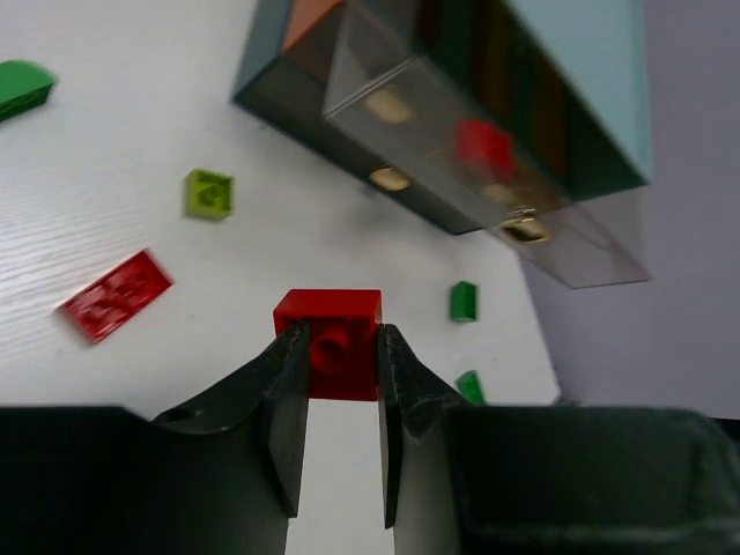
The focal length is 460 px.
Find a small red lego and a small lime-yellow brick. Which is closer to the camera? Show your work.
Small red lego: at (109, 303), depth ~ 29.2 cm
Small lime-yellow brick: at (206, 187), depth ~ 35.2 cm
Depths: 29.2 < 35.2
Answer: small red lego
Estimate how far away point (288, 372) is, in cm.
10.0
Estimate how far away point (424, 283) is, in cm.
54.8
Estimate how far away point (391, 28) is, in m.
0.313
